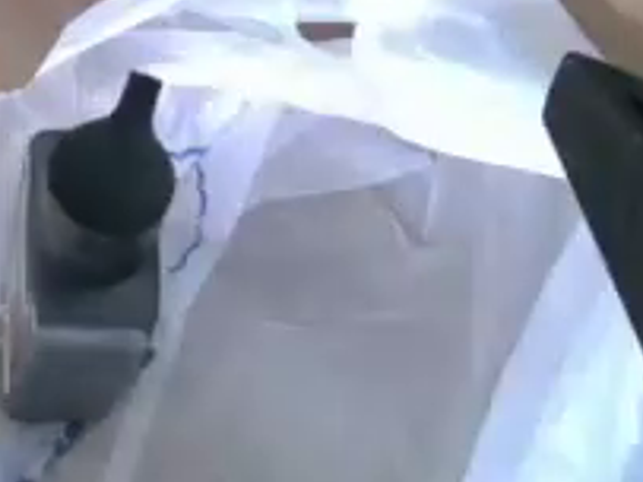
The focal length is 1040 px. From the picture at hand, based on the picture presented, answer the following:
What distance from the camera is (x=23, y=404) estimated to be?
32.5cm

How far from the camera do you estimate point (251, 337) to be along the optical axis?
1.207ft

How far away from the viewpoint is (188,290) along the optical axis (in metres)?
0.367

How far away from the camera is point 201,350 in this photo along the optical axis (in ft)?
1.189

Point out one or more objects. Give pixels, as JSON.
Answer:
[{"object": "bottle", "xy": [87, 267]}, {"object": "bag", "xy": [378, 439]}]

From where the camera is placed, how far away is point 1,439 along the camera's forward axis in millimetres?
337

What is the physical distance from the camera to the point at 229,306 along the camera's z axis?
0.371m

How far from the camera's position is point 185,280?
1.203 ft

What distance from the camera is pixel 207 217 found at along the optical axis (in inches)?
14.58
